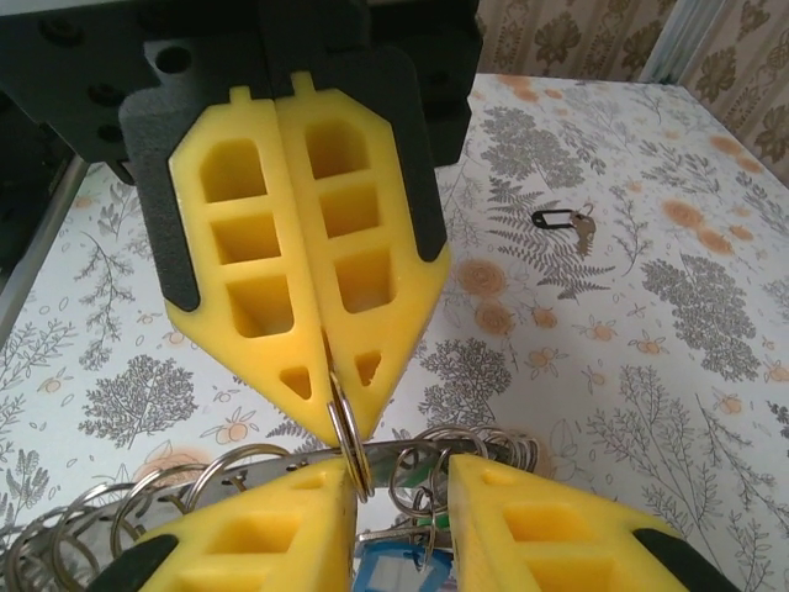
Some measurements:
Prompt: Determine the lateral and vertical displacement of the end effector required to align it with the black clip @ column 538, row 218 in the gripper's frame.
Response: Right by 0.128 m; down by 0.049 m.

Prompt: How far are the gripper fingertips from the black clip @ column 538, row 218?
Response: 0.378 m.

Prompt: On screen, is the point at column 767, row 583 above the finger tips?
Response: No.

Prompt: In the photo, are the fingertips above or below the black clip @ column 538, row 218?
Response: Below.

